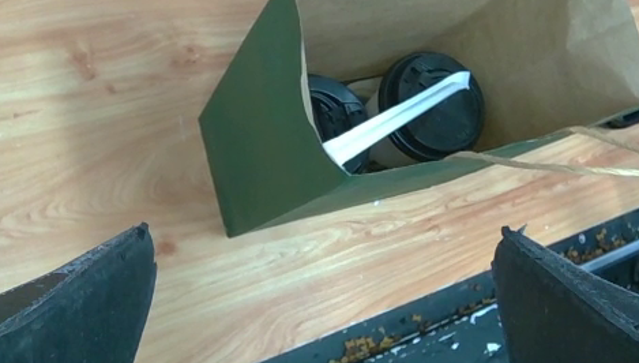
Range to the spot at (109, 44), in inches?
Roughly 19.9 in from the viewpoint.
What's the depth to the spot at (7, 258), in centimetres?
I'd estimate 45.1 cm.
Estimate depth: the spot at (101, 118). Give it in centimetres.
It's 49.3 cm away.
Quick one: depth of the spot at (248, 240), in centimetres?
Maybe 51.9 cm.
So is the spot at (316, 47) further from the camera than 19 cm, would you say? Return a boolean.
true
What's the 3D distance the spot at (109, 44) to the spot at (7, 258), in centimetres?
19.3 cm or so.
